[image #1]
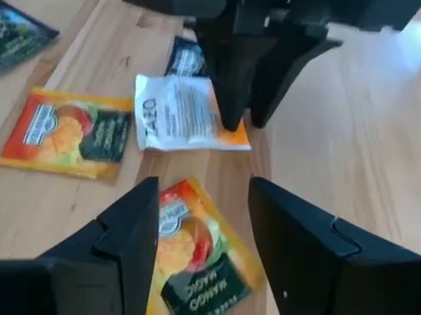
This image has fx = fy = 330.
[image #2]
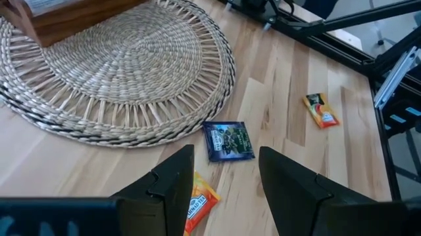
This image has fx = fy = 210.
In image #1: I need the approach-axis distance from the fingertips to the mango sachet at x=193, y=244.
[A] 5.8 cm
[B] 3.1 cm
[A]

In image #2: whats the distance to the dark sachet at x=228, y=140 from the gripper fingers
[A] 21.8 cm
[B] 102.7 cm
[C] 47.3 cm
[A]

